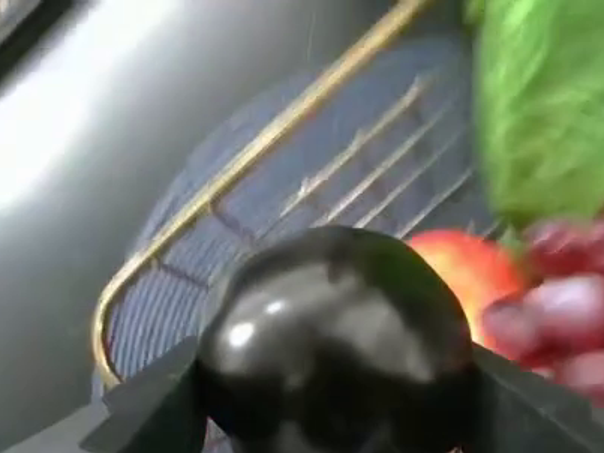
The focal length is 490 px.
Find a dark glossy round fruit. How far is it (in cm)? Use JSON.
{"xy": [334, 374], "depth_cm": 7.9}
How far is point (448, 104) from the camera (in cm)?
25.4
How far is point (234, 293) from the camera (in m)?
0.09
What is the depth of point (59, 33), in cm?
33.4
